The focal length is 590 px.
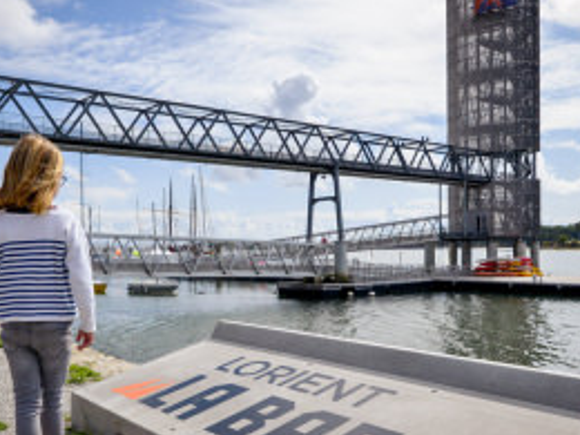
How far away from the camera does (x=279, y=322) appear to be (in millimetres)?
28959

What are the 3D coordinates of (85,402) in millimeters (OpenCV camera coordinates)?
(-1730, 1577, 4782)

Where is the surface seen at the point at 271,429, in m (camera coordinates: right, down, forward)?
(-0.12, 1.34, 3.57)

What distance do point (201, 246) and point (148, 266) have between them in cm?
845

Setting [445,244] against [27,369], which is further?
[445,244]

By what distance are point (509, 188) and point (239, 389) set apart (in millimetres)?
60921

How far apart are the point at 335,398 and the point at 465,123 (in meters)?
62.4

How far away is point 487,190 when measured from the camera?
6194 centimetres

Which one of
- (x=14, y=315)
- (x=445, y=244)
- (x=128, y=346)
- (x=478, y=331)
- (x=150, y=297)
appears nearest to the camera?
(x=14, y=315)

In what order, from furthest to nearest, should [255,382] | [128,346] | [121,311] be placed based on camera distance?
[121,311]
[128,346]
[255,382]

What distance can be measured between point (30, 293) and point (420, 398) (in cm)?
247

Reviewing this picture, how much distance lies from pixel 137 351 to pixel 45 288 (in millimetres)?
16615

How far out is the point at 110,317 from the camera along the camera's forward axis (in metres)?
29.3

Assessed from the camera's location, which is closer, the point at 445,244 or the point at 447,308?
the point at 447,308

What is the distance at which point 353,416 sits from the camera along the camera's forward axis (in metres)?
3.55

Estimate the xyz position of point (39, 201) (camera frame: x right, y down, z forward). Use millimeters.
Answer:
(-1476, -82, 3414)

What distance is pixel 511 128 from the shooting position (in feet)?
198

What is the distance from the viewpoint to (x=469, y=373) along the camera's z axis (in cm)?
377

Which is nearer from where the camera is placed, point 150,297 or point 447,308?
point 447,308

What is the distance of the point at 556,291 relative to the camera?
4225cm

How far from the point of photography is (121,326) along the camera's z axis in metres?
25.8

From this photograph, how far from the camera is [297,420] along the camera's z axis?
363 cm

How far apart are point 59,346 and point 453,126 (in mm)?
63911
